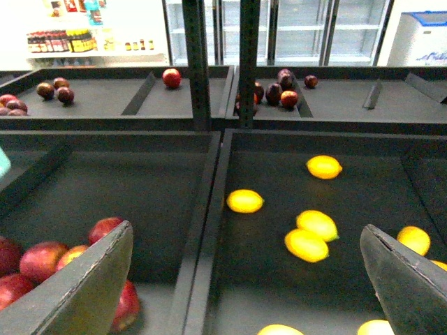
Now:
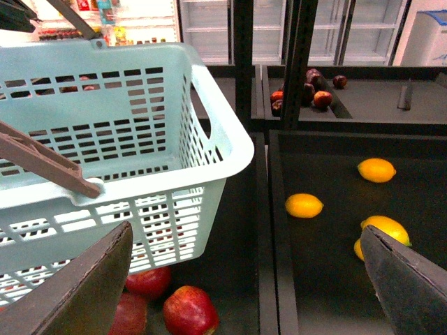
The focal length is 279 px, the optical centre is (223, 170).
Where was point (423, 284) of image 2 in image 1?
on the gripper
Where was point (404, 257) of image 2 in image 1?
on the gripper
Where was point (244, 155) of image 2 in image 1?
moved
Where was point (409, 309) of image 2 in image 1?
on the gripper
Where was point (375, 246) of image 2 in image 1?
on the gripper
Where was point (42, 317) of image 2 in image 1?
on the gripper
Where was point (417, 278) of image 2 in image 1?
on the gripper
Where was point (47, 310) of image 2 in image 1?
on the gripper
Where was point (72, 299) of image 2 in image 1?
on the gripper
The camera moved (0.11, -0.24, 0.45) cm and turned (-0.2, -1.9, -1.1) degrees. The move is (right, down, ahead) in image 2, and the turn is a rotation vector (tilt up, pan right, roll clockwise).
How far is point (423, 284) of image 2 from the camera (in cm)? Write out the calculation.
In image 1: it moves with the camera, so can't triangulate
Depth by eye: about 7.2 cm
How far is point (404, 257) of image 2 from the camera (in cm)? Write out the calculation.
In image 1: it moves with the camera, so can't triangulate
Depth by eye: about 8.0 cm
